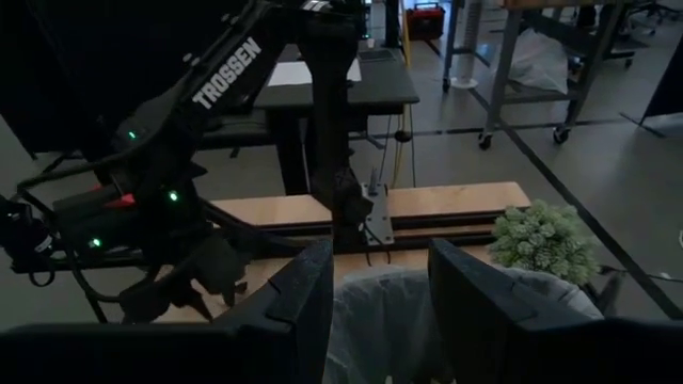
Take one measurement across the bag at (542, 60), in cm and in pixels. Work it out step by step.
Actual span ≈ 33.1 cm
Edges: (537, 87), (547, 37)
Apparent span = √((547 - 537)² + (87 - 37)²) = 51 px
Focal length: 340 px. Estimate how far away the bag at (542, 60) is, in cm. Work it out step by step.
Distance = focal length · actual span / apparent span = 340 · 33.1 / 51 = 220.7 cm
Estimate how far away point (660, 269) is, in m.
1.520
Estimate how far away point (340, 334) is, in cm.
23.4
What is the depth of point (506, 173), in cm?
220.8
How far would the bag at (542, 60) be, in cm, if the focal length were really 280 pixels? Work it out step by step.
Distance = focal length · actual span / apparent span = 280 · 33.1 / 51 = 181.7 cm
